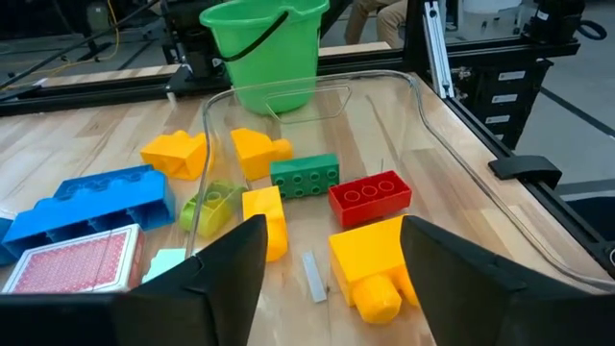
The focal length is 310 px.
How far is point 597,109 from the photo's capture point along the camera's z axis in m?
1.989

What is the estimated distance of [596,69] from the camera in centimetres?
245.7

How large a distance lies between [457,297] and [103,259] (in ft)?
0.862

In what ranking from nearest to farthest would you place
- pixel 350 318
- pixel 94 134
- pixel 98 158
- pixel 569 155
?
1. pixel 350 318
2. pixel 98 158
3. pixel 94 134
4. pixel 569 155

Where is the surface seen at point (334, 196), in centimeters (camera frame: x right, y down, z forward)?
(2.2, 1.8, 26.7)

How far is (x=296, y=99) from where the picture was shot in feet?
1.436

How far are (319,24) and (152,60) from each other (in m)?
3.561

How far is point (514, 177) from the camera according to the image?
30.5 cm

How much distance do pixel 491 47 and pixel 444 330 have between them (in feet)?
1.996

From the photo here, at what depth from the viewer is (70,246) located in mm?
256

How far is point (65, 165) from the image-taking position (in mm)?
392

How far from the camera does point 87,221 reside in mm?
267

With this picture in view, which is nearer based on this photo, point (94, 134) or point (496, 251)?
point (496, 251)

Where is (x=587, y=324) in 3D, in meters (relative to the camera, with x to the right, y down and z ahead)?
(0.039, 0.021, 0.043)

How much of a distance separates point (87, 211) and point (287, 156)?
0.191m

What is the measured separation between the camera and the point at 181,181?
34.6 centimetres

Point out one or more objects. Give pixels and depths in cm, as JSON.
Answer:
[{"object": "blue brick", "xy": [92, 202], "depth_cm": 28.2}, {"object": "pink-backed card", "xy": [80, 260], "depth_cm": 24.3}, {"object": "green brick", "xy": [304, 178], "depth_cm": 28.7}]

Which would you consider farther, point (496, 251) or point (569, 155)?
point (569, 155)
